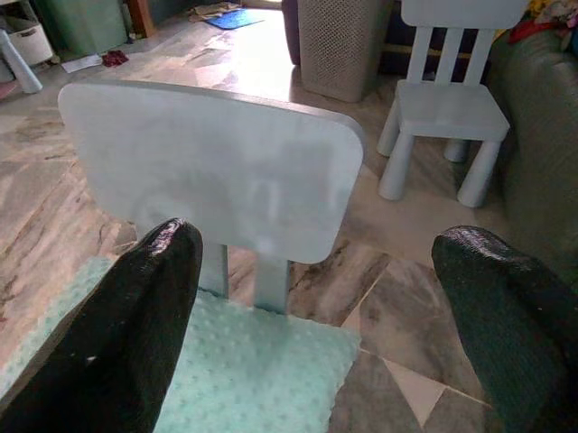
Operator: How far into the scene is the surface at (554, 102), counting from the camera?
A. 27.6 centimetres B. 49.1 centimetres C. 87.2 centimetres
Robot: C.
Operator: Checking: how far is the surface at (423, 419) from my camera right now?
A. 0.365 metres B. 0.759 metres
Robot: B.
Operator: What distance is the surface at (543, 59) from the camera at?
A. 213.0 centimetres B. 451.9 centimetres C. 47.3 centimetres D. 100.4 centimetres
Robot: D.
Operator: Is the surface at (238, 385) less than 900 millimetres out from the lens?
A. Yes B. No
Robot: A.
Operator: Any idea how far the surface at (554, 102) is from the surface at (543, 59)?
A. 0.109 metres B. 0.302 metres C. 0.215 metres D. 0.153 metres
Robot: C.
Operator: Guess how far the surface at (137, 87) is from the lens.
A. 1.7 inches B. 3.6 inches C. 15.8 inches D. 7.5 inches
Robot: C.
